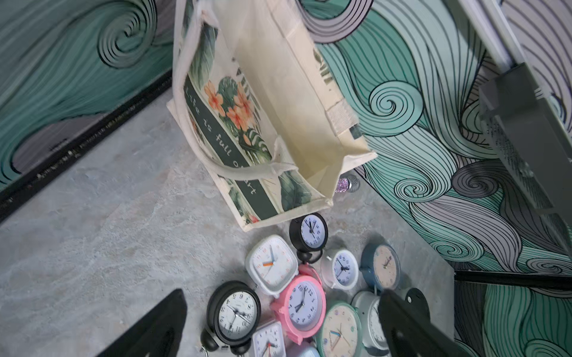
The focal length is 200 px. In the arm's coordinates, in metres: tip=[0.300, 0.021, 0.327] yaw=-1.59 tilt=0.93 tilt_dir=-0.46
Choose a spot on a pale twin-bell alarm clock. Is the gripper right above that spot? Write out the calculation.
Pale twin-bell alarm clock: pixel (338, 339)
Going straight down, the gripper lands at: (192, 269)
Offset right in the image ≈ 0.309 m
Offset up in the image ≈ -0.137 m
Image right, in the arm's axes = (cos(yaw), sin(yaw)) = (cos(-1.59), sin(-1.59)) = (-0.019, -1.000)
Image up, in the arm's axes = (-sin(yaw), cos(yaw)) = (1.000, -0.019)
Move = offset right * image right + offset up * image up = 0.309 * (-0.019, -1.000) + (-0.137) * (1.000, -0.019) = (-0.143, -0.306) m
Goal = tip + move = (0.300, 0.021) + (-0.143, -0.306) = (0.157, -0.285) m
Distance to move = sqrt((-0.143)^2 + (-0.306)^2) = 0.338 m
Lined up (within 0.02 m)? 0.338 >= 0.02, so no
